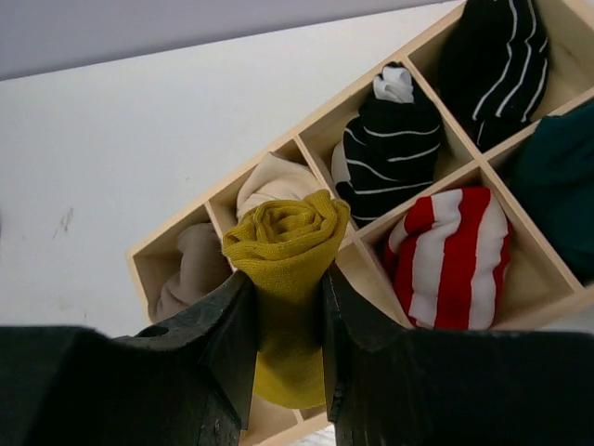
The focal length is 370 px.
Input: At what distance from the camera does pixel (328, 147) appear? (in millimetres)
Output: Roughly 239mm from the viewpoint.
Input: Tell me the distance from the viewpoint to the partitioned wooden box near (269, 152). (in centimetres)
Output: The depth is 22.1cm.
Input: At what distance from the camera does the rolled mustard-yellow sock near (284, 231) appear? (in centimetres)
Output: The rolled mustard-yellow sock near (284, 231) sits about 13.1cm away.
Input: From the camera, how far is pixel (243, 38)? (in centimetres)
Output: It's 31.7cm away.
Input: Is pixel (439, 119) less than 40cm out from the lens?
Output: Yes
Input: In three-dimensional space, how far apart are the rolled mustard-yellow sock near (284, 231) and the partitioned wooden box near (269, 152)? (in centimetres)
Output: It comes to 10.2cm.
